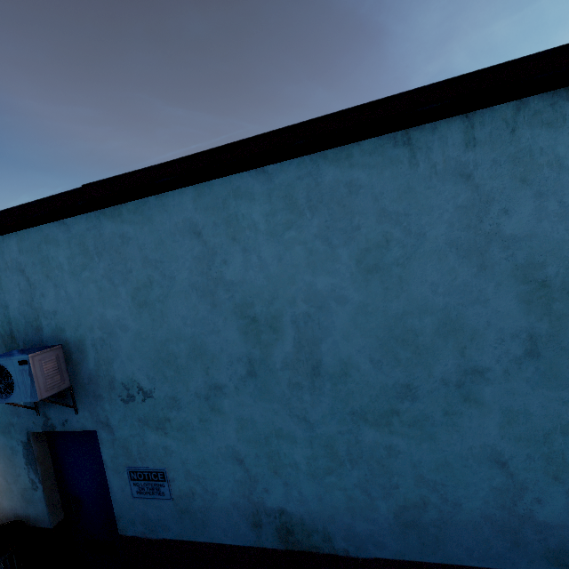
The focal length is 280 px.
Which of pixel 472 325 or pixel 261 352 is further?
pixel 261 352

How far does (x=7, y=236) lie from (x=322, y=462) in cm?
461

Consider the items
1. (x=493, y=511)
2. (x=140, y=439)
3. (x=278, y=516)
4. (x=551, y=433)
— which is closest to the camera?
(x=551, y=433)

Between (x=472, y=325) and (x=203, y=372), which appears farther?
(x=203, y=372)

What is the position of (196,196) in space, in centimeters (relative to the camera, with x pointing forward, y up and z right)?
(292, 91, -90)

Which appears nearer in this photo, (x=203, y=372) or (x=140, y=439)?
(x=203, y=372)

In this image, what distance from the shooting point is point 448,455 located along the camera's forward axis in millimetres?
2600

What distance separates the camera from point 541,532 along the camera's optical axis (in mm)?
2482

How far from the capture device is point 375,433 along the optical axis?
108 inches

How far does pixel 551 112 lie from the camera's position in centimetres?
216

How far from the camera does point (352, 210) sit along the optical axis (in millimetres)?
2574

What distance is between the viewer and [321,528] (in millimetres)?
2977

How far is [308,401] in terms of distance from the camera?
286cm

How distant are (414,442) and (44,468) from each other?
4.86 metres

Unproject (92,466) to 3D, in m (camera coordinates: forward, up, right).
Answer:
(3.87, -2.47, -2.61)

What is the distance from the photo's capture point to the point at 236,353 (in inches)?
118

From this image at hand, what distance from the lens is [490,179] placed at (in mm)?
2301

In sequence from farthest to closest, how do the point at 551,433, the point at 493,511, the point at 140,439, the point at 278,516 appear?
the point at 140,439 > the point at 278,516 > the point at 493,511 > the point at 551,433

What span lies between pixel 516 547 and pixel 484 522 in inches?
12.4

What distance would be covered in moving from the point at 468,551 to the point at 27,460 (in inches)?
213

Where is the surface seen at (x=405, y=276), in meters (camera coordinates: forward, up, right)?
(2.53, 0.07, 1.08)

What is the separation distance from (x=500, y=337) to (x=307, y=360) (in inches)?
66.1

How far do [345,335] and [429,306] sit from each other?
2.58 feet
